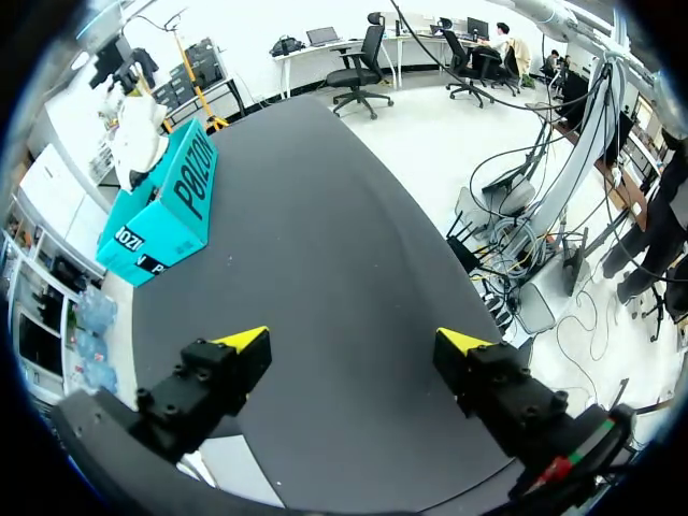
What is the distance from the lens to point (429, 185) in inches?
55.43

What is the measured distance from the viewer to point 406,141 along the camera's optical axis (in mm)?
1686

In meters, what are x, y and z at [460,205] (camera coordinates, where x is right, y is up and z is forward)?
(0.547, 0.231, 1.005)

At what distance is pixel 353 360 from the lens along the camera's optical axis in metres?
0.275

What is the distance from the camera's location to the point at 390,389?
0.249 metres

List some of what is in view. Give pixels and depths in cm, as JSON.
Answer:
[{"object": "shoebox", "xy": [173, 205], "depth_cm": 31.4}]

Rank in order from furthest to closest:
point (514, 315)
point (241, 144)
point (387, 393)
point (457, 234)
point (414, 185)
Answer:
point (414, 185)
point (457, 234)
point (514, 315)
point (241, 144)
point (387, 393)

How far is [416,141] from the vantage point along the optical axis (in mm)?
1674

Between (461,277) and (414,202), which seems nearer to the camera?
(461,277)

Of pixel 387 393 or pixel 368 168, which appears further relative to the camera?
pixel 368 168

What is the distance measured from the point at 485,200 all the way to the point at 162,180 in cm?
131.3

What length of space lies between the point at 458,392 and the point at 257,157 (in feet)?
2.084

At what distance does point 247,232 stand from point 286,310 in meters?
0.183

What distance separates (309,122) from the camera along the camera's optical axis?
60.0 centimetres

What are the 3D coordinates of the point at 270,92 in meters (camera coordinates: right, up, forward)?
(-1.118, 2.266, 2.485)

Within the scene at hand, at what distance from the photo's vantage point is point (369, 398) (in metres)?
0.247

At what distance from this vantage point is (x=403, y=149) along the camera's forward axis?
1.630 m

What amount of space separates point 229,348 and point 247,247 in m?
0.356
